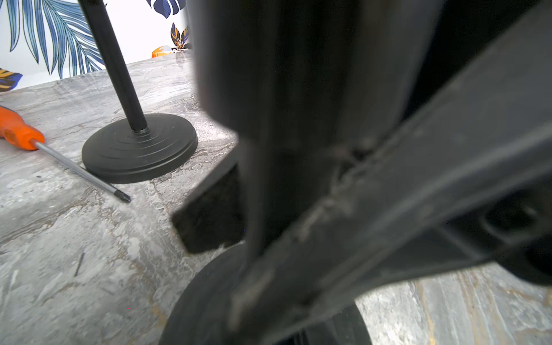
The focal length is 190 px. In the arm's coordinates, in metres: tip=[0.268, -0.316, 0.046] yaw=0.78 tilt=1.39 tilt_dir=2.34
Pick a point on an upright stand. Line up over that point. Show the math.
Upright stand: pixel (140, 146)
Where the gripper would land: (269, 303)
Gap right in the image ≈ -0.134 m
Gap up in the image ≈ 0.123 m
Image right, in the arm's axes = (cos(yaw), sin(yaw)) = (cos(0.78), sin(0.78)) = (0.711, 0.703)
Image up, in the arm's axes = (-sin(yaw), cos(yaw)) = (-0.703, 0.711)
Move = gap right * image right + gap up * image up = -0.134 * (0.711, 0.703) + 0.123 * (-0.703, 0.711) = (-0.182, -0.007) m
New position = tip + move = (0.268, -0.316) + (-0.182, -0.007) = (0.086, -0.323) m
Length of the move = sqrt((-0.182)^2 + (-0.007)^2) = 0.182 m
Already lined up (within 0.02 m)? 0.182 >= 0.02, so no
